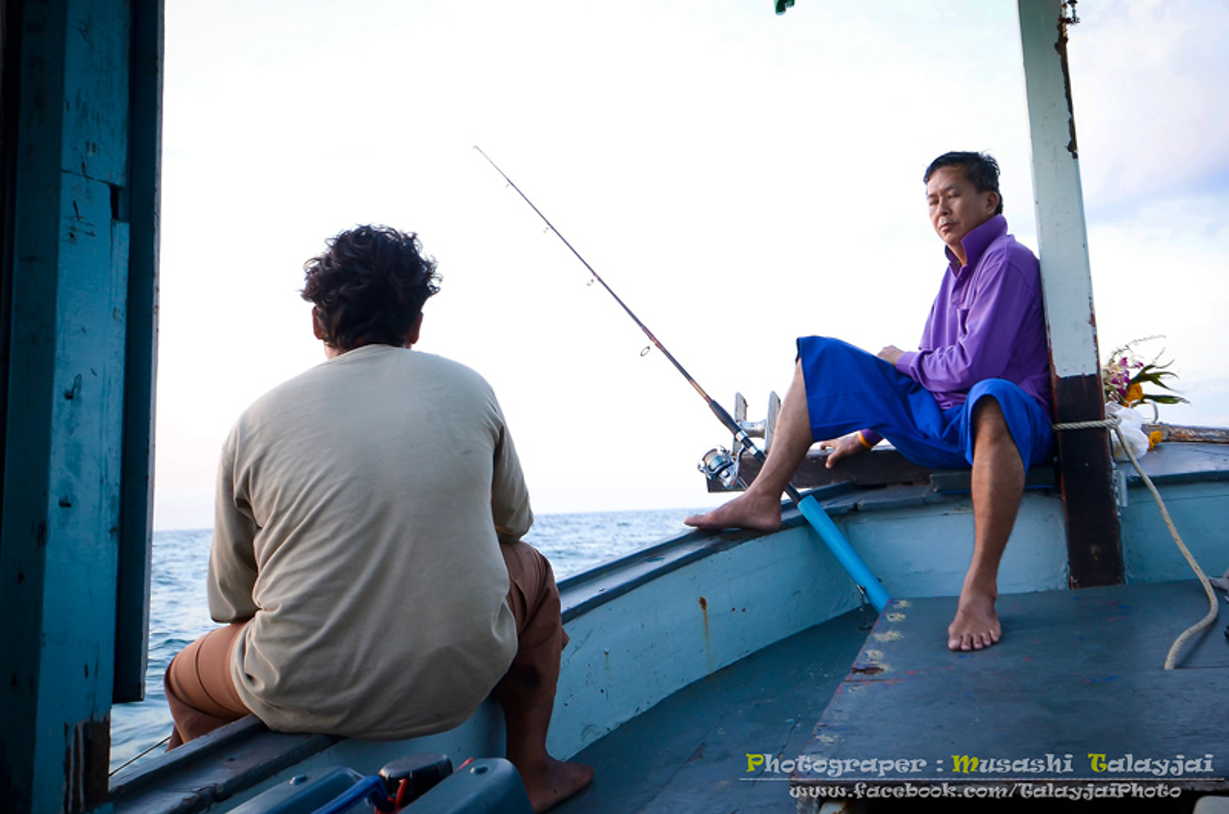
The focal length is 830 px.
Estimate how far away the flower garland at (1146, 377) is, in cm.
335.7
